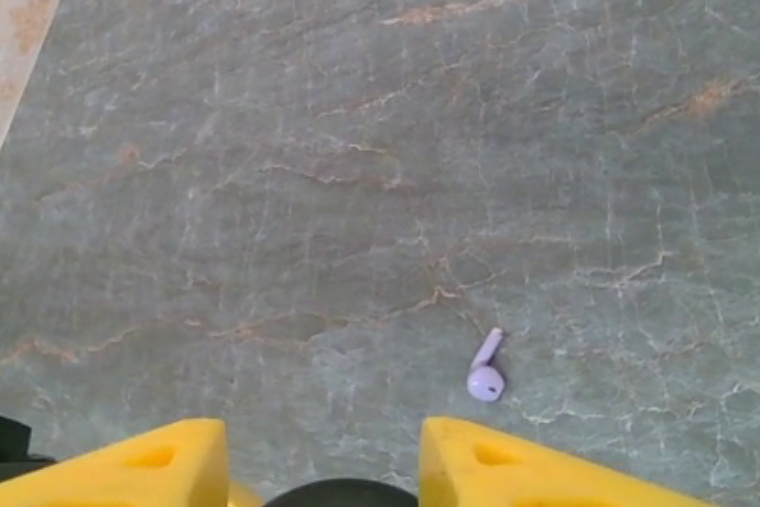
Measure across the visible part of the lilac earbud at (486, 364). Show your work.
Actual span: about 2.9 cm
Edges: (486, 337), (486, 400)
Span in the image = 400 - 337 = 63 px
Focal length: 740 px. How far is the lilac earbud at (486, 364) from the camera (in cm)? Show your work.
Distance = focal length * actual span / span in the image = 740 * 2.9 / 63 = 34.1 cm
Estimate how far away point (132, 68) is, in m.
0.57
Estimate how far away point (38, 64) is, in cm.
65.0
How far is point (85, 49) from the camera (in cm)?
61.3
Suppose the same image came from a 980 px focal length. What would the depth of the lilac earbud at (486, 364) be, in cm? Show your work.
Distance = focal length * actual span / span in the image = 980 * 2.9 / 63 = 45.1 cm
